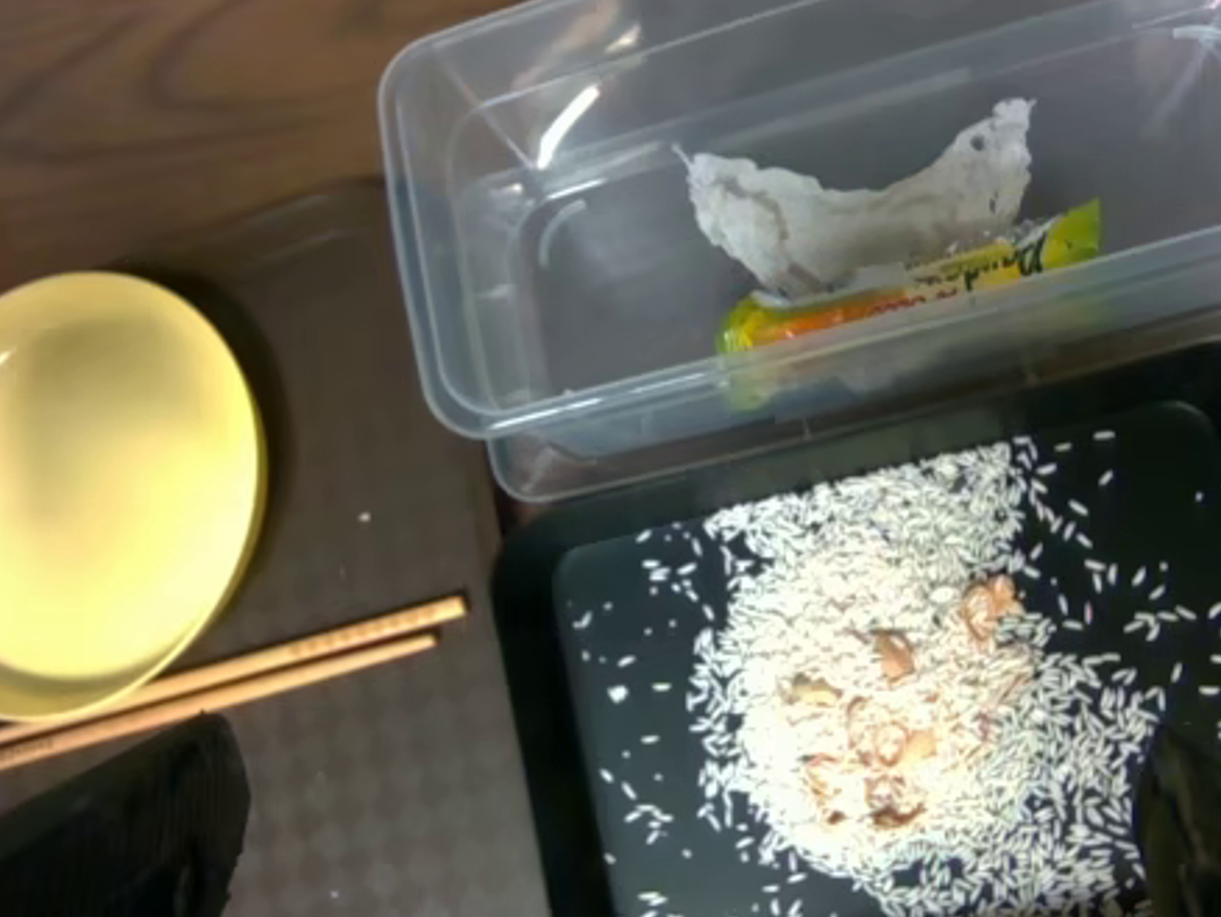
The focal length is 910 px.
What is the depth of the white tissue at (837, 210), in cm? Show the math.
Real span: about 11.8 cm
Opposite edges: (705, 233), (1029, 177)
Span in pixels = sqrt((1029 - 705)^2 + (233 - 177)^2) = 329 px
Distance from the camera = focal length * real span / span in pixels = 910 * 11.8 / 329 = 32.6 cm
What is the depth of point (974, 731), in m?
0.32
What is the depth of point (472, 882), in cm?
33.4
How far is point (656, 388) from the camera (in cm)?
25.6
